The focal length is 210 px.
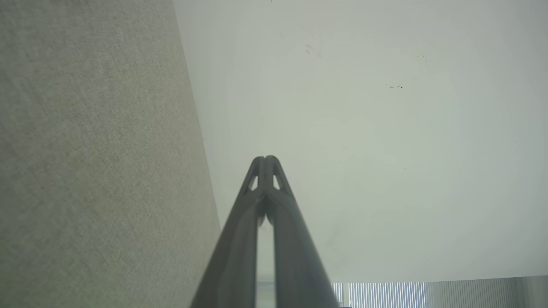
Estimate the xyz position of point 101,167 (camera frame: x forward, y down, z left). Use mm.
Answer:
(168, 18, 140)

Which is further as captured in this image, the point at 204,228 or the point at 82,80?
the point at 204,228

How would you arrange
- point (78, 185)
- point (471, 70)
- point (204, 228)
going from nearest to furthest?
1. point (78, 185)
2. point (204, 228)
3. point (471, 70)

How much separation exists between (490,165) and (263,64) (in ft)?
2.692

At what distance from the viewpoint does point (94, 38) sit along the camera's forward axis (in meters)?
0.159

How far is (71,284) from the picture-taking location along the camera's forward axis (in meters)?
0.142

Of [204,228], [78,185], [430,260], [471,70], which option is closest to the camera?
[78,185]

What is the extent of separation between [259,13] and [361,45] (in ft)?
0.861

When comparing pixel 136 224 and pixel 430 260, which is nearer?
pixel 136 224

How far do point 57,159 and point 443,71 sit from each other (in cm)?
76.8

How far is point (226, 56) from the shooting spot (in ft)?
1.731

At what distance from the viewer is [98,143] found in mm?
164

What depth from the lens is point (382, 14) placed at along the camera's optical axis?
0.479m

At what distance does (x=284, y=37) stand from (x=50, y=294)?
1.820 ft

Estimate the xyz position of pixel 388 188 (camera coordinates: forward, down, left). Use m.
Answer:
(0.768, 0.158, -0.432)

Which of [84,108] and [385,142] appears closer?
[84,108]

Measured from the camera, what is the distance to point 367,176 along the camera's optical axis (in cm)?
75.3

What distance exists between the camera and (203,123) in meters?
0.631

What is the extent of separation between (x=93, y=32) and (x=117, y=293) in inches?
9.01

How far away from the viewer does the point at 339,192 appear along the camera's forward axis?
79.6 centimetres

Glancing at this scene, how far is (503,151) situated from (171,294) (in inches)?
39.26

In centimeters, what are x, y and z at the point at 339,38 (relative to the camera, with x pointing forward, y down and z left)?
(50.8, -26.4, -16.4)

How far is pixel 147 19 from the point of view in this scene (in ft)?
0.750
